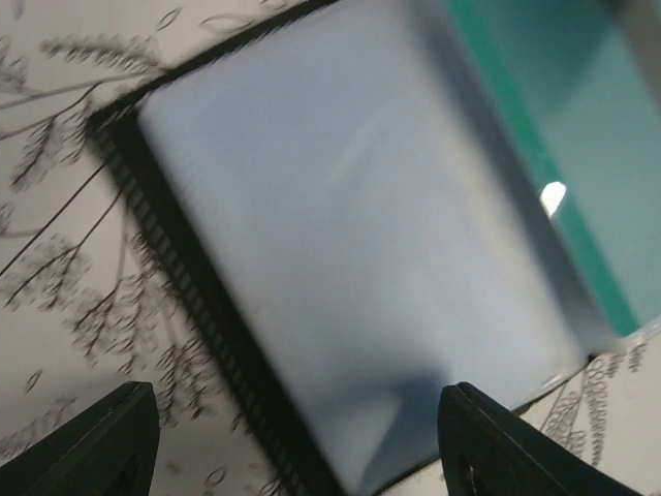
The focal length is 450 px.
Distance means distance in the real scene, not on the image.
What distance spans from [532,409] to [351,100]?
0.287 ft

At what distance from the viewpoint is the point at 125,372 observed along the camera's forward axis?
9.4 cm

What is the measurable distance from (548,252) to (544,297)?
11 mm

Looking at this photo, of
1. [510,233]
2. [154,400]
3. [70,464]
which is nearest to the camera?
[70,464]

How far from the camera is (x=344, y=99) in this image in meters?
0.11

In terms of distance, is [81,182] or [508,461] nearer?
[508,461]

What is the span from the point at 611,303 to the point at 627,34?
6.8cm

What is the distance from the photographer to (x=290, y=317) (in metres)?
0.10

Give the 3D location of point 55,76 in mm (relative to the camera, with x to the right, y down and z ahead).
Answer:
(-60, -38, 92)

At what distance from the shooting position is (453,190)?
11.1 centimetres

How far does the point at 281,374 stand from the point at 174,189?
0.05m

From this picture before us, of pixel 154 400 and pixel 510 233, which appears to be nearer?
pixel 154 400

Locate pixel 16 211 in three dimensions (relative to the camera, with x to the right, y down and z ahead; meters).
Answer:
(-0.068, -0.008, 0.090)

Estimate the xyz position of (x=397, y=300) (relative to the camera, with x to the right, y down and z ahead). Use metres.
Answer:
(0.015, 0.012, 0.108)

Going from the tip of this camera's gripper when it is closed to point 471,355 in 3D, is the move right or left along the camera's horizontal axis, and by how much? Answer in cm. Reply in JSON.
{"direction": "right", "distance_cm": 4.0}

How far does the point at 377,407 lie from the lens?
106mm

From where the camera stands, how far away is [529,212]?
0.377 feet

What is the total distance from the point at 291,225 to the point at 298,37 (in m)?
0.04

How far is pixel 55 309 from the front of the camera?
92 millimetres

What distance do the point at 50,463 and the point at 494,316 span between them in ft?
0.32

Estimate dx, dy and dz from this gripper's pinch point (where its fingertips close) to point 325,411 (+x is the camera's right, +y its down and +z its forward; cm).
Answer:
(0.5, 0.4, 0.9)

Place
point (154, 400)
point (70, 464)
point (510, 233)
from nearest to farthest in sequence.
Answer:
point (70, 464), point (154, 400), point (510, 233)

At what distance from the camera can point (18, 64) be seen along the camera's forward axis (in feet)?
0.30

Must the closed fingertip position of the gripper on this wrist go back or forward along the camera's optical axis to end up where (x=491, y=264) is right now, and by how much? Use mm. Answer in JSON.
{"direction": "forward", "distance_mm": 18}

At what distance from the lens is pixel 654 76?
121mm

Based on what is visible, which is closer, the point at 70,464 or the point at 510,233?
the point at 70,464

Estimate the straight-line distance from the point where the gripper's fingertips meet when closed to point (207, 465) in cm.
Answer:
2.6
